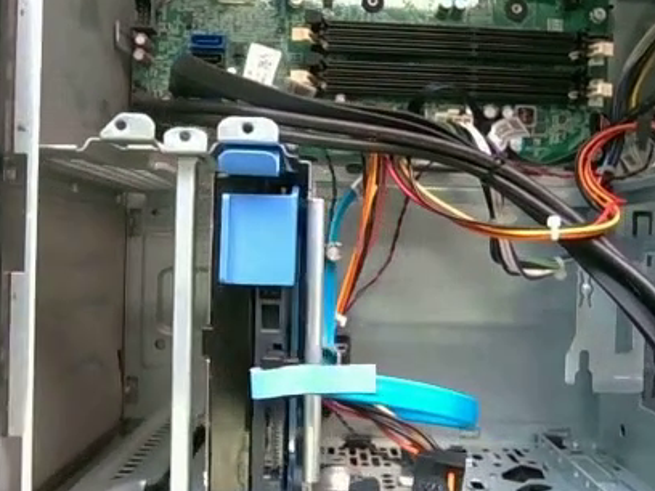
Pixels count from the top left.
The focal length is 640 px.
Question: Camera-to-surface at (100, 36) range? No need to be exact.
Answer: 285 millimetres

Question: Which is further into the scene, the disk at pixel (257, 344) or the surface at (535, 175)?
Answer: the surface at (535, 175)

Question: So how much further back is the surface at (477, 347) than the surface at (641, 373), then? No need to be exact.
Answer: 60 millimetres

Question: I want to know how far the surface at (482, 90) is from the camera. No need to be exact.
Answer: 320 millimetres

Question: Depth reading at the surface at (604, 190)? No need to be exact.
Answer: 279 millimetres

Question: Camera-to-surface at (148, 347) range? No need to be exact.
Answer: 337 millimetres

